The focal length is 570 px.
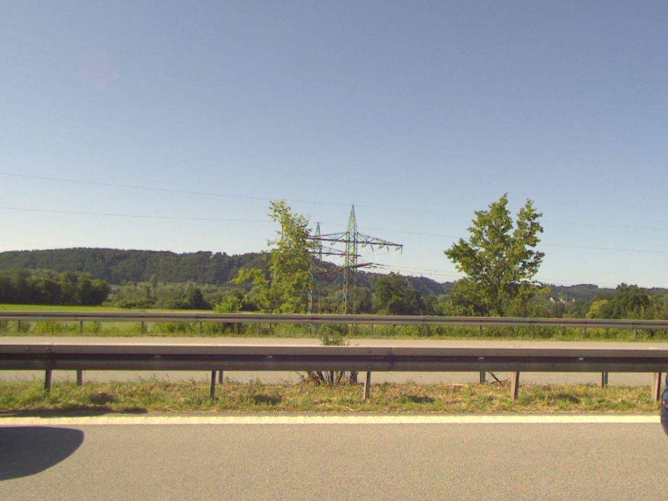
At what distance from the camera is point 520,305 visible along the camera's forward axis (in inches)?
970

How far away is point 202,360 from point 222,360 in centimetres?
23

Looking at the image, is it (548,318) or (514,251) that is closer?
(548,318)

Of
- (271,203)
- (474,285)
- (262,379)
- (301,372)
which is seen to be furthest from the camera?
(474,285)

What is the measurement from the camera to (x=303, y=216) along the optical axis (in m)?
25.4

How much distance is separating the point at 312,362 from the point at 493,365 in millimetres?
2300

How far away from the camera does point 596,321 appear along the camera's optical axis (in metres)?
21.1

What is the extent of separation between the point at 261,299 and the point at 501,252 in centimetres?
1274

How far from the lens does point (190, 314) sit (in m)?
19.8

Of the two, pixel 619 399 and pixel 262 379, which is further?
pixel 262 379

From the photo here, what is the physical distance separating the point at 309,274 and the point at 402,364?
17044mm

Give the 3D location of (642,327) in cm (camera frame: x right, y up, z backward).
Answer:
(1339, -320, -2458)

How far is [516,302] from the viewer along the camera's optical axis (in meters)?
24.6

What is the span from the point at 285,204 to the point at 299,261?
9.15ft

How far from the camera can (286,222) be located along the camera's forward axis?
2453cm

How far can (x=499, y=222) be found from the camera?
1086 inches

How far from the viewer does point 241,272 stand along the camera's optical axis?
24536 millimetres

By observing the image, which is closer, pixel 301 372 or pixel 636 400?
pixel 636 400

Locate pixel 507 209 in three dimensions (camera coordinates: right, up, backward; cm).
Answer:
(865, 196, -2867)

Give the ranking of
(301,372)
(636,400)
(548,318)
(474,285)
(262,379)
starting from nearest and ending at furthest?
(636,400) < (301,372) < (262,379) < (548,318) < (474,285)

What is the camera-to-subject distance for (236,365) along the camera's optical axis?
687 centimetres

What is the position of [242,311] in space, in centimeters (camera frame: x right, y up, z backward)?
(-319, -205, -1996)

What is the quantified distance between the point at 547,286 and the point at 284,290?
38.1ft
